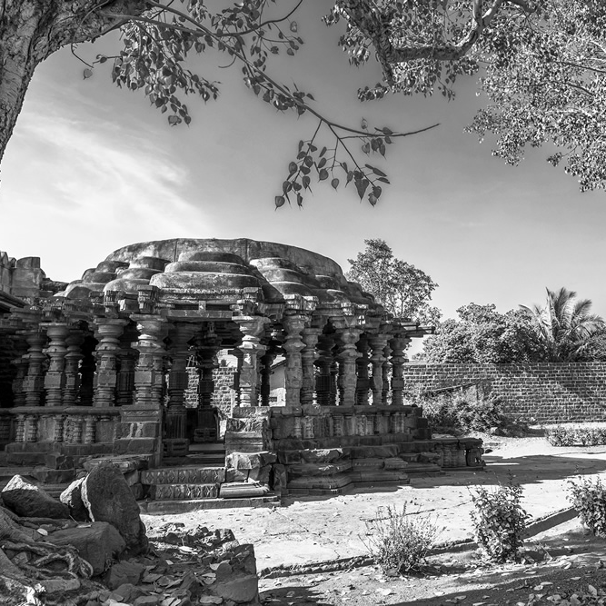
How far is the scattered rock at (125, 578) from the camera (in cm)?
344.1
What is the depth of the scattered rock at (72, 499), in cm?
409.8
